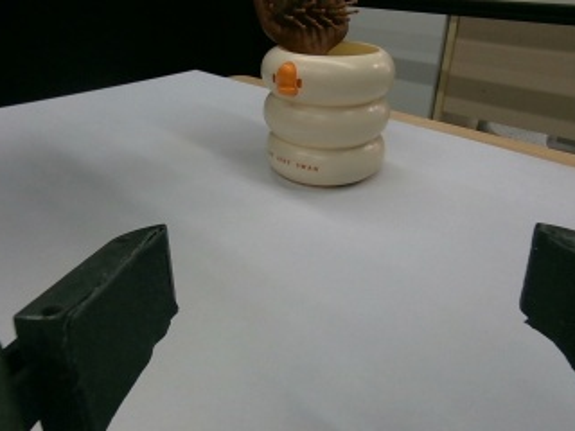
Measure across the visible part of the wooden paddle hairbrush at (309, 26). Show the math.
True span: about 6.8 cm
Edges: (263, 26), (347, 26)
Span in pixels = 347 - 263 = 84 px
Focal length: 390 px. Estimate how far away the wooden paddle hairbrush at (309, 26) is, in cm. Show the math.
Distance = focal length * true span / span in pixels = 390 * 6.8 / 84 = 31.6 cm
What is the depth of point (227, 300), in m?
0.208
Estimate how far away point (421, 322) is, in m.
0.198
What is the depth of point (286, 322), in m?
0.196
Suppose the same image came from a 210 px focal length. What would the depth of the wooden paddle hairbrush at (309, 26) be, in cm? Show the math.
Distance = focal length * true span / span in pixels = 210 * 6.8 / 84 = 17.0 cm
